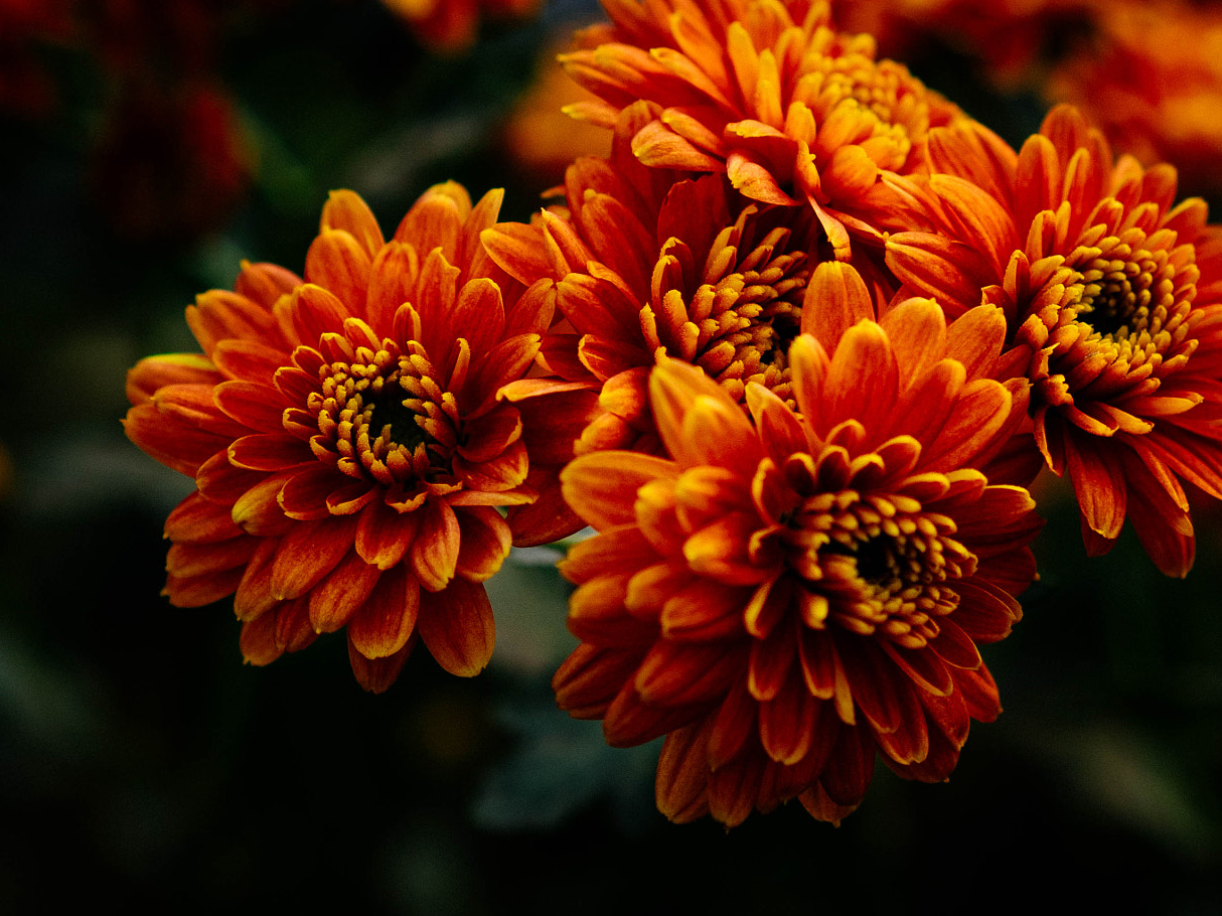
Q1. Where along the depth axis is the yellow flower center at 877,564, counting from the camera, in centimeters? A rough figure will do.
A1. Roughly 14 centimeters from the viewpoint.

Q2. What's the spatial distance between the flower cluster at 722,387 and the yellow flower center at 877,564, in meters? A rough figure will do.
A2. About 0.02 meters.

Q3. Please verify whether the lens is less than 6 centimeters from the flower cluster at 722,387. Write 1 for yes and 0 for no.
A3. 0

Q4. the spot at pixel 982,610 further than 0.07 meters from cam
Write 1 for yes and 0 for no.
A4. 1

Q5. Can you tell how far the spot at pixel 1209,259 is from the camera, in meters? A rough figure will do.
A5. That's 0.16 meters.

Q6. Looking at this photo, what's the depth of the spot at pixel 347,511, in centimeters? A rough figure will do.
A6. Its depth is about 15 centimeters.

